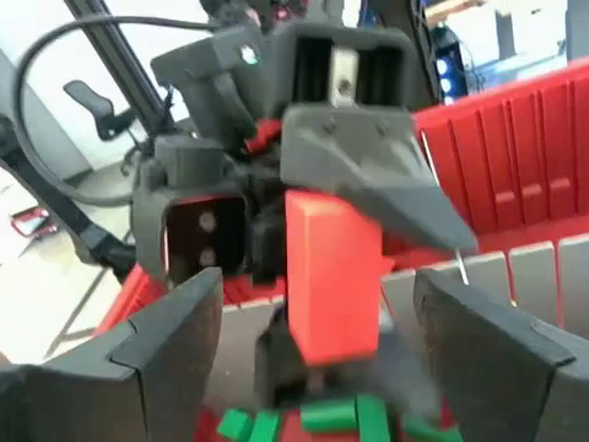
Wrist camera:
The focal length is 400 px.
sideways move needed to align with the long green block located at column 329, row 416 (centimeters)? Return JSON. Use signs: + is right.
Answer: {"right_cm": 2.8}
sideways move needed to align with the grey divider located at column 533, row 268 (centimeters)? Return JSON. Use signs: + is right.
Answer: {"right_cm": 15.6}
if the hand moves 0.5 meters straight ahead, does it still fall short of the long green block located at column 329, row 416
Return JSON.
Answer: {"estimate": false}
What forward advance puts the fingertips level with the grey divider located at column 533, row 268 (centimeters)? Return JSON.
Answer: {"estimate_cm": 14.7}
